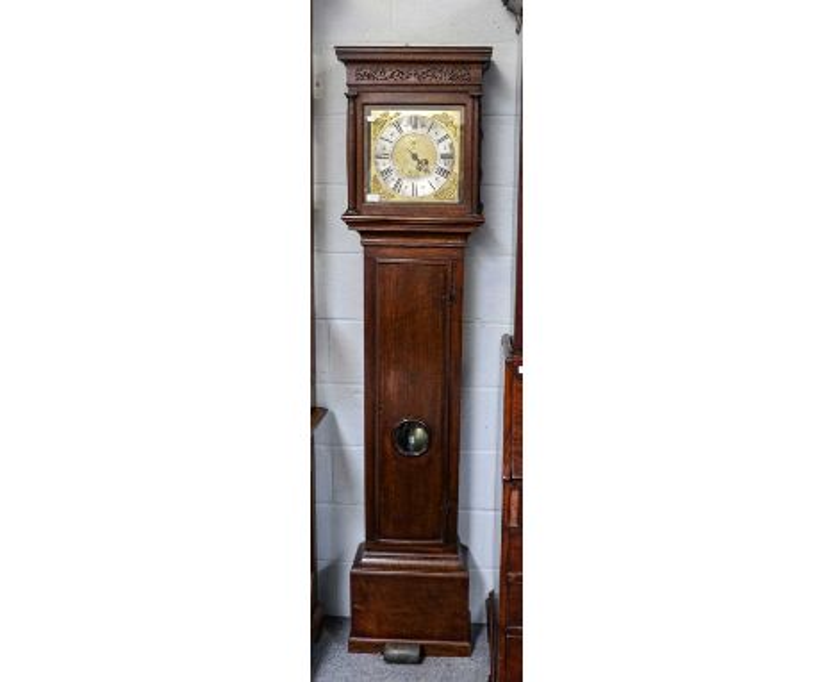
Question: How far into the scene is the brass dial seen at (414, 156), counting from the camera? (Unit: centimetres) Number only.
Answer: 392.5

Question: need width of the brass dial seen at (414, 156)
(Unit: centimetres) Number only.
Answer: 33.4

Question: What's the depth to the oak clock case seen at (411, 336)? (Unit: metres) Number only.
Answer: 3.987

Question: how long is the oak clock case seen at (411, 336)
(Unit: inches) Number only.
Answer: 71.0

